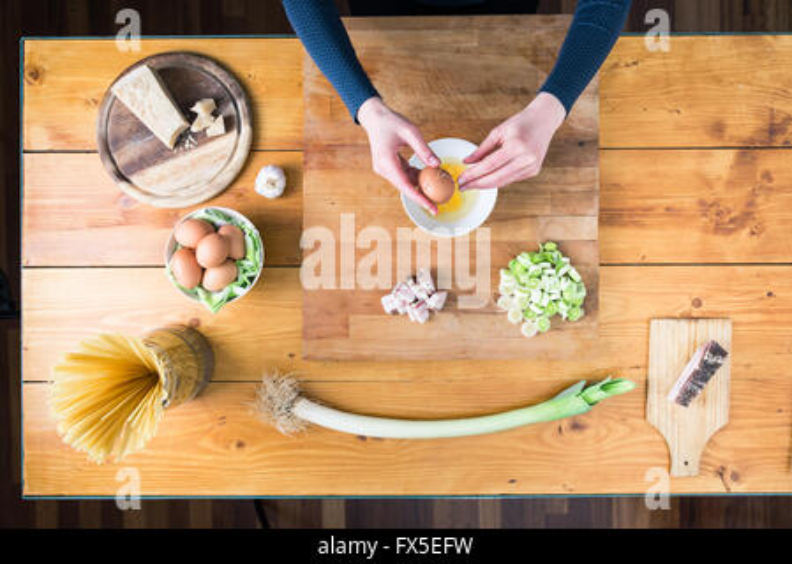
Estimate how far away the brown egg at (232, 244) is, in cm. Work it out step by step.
Edge pixels: (225, 224), (241, 259)
True size: about 6.5 cm
Size in pixels = sqrt((241 - 225)^2 + (259 - 224)^2) = 38 px
Focal length: about 520 px
Distance = focal length * true size / size in pixels = 520 * 6.5 / 38 = 88.9 cm
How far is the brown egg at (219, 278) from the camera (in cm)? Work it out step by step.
Edge pixels: (201, 284), (237, 271)
True size: about 6.3 cm
Size in pixels = sqrt((237 - 201)^2 + (284 - 271)^2) = 38 px
Distance = focal length * true size / size in pixels = 520 * 6.3 / 38 = 86.2 cm
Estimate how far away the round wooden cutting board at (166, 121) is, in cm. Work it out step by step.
Edge pixels: (96, 129), (254, 129)
True size: about 29.1 cm
Size in pixels = 254 - 96 = 158 px
Distance = focal length * true size / size in pixels = 520 * 29.1 / 158 = 95.8 cm
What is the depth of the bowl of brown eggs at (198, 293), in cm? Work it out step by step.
Edge pixels: (215, 206), (215, 313)
True size: about 18.1 cm
Size in pixels = 313 - 206 = 107 px
Distance = focal length * true size / size in pixels = 520 * 18.1 / 107 = 88.0 cm
